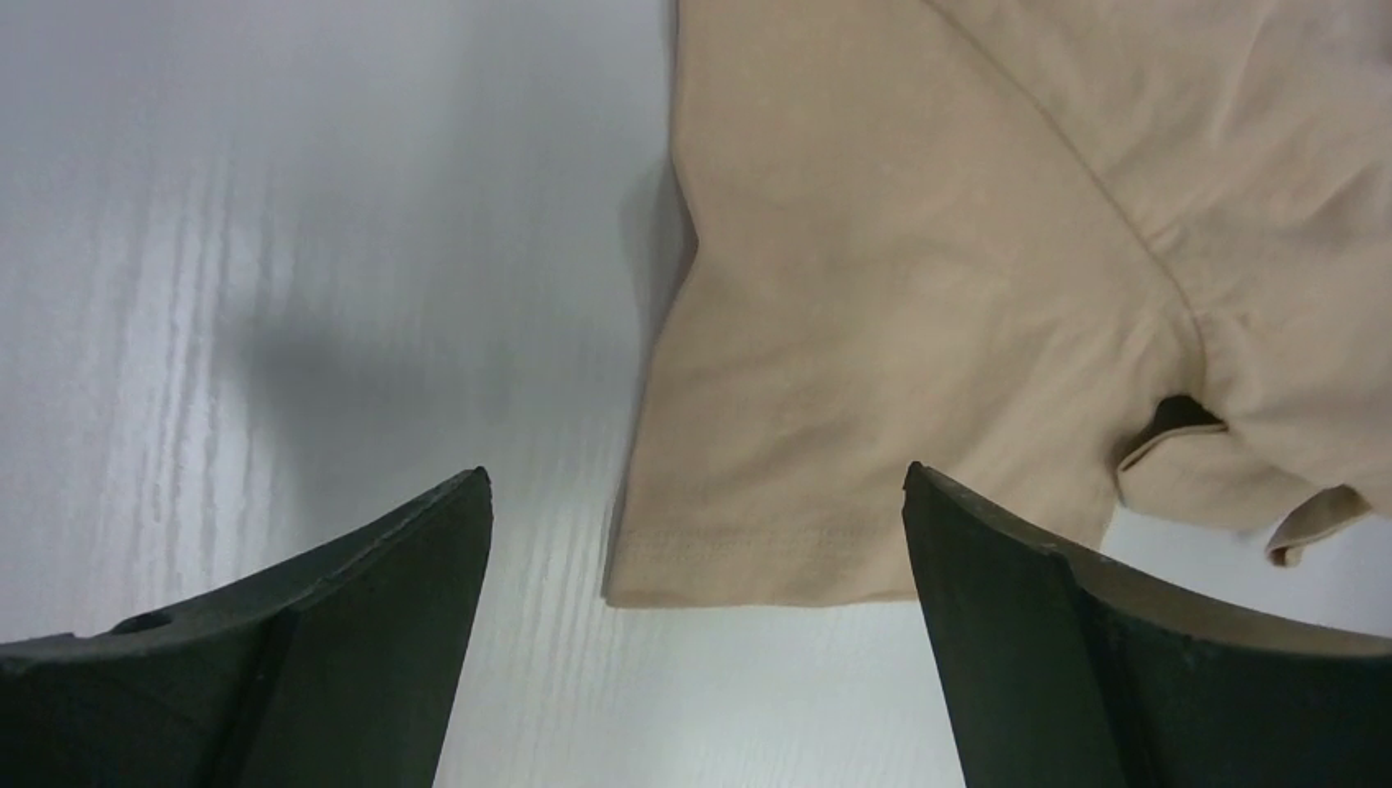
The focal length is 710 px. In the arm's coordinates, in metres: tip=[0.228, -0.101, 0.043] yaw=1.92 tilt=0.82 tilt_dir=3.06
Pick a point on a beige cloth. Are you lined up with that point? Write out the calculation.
Beige cloth: pixel (1041, 201)
Going straight down, the gripper lands at: (642, 449)
Gap right in the picture: about 0.131 m
Gap up in the picture: about 0.068 m
Picture right, in the arm's axes = (cos(yaw), sin(yaw)) = (cos(1.92), sin(1.92)) = (-0.342, 0.940)
Picture up, in the arm's axes = (-sin(yaw), cos(yaw)) = (-0.940, -0.342)
Move = gap right * picture right + gap up * picture up = 0.131 * (-0.342, 0.940) + 0.068 * (-0.940, -0.342) = (-0.109, 0.100) m
Target = tip + move = (0.228, -0.101) + (-0.109, 0.100) = (0.119, -0.001) m
Distance to move = sqrt((-0.109)^2 + 0.100^2) = 0.148 m
Lined up (within 0.02 m)? 0.148 >= 0.02, so no
